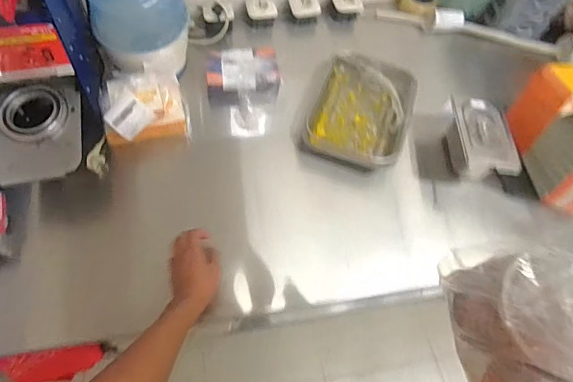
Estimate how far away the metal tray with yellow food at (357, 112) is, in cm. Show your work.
Edge pixels: (378, 61), (344, 164)
True span ≈ 25.8 cm
Apparent span = √((378 − 344)² + (164 − 61)²) = 108 px
Focal length ≈ 410 px
Distance from the camera = focal length × true span / apparent span = 410 × 25.8 / 108 = 97.9 cm
